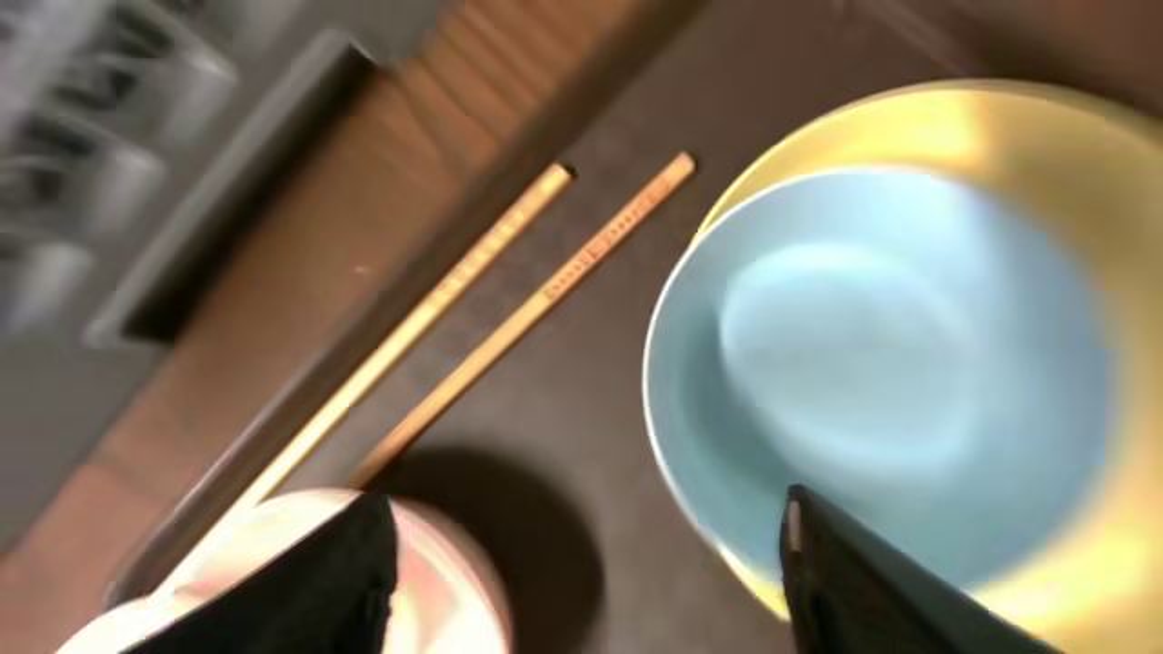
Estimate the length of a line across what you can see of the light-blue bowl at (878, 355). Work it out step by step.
Physical size ≈ 14.6 cm
Opposite edges: (646, 365), (1110, 387)
Size in the image = √((1110 − 646)² + (387 − 365)²) = 465 px
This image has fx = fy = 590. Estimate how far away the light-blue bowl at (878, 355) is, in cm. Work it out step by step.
Depth = focal length × physical size ÷ size in the image = 590 × 14.6 ÷ 465 = 18.5 cm
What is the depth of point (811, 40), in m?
0.216
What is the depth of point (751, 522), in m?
0.185
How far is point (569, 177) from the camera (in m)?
0.224
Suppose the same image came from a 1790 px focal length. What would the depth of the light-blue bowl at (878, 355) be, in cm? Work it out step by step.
Depth = focal length × physical size ÷ size in the image = 1790 × 14.6 ÷ 465 = 56.2 cm
